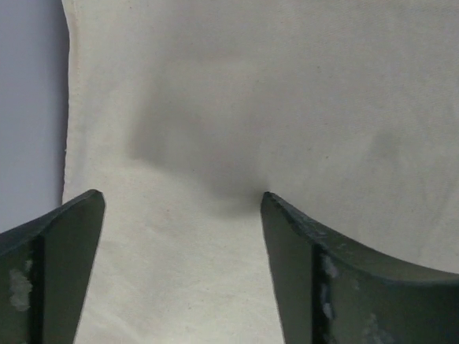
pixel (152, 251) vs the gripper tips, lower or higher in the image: lower
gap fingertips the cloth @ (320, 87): 73 mm
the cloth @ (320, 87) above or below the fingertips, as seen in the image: above
